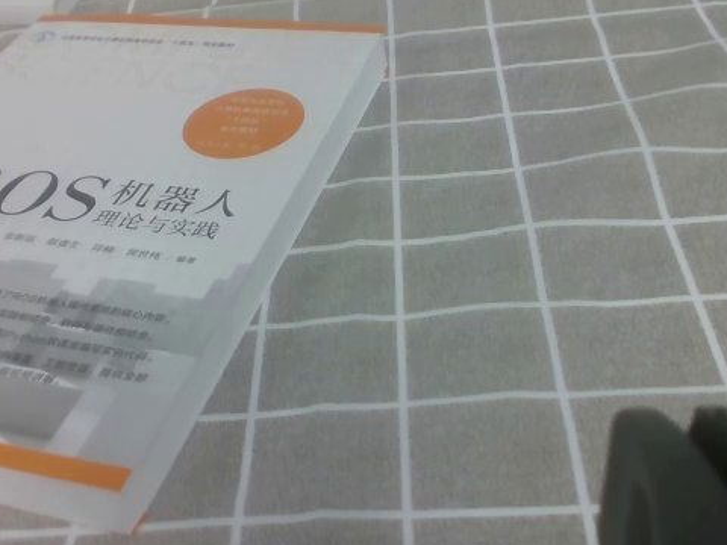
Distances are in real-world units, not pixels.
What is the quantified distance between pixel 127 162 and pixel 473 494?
0.602ft

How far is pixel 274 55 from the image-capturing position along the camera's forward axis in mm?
389

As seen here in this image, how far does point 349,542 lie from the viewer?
0.233 metres

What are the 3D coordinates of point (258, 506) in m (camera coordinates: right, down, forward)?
(-0.028, 0.063, 0.244)

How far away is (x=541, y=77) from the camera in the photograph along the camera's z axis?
0.381 meters

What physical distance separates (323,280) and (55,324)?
3.46 inches

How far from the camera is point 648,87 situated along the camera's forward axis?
1.198ft

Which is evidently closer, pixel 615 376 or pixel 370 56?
pixel 615 376

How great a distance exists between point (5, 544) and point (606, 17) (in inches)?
12.60

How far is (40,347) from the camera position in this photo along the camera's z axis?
0.887 feet

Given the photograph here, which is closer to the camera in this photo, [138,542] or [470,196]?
[138,542]

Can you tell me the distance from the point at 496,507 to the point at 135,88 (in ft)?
0.782

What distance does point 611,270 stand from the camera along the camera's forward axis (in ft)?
0.963

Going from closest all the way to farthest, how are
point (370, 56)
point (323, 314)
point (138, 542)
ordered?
point (138, 542) < point (323, 314) < point (370, 56)

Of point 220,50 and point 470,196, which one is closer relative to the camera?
point 470,196

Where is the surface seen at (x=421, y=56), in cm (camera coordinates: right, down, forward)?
(2.5, -9.5, 40.8)

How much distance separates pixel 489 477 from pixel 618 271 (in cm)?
8.8

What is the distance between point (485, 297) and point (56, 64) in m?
0.229

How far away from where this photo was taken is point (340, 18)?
0.441 m

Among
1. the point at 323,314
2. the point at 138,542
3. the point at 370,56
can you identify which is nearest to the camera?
the point at 138,542

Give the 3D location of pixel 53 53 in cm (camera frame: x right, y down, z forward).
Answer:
(-13.9, -9.8, 41.1)

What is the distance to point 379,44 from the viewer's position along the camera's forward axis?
1.283 feet

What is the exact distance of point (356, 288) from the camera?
30.5 centimetres
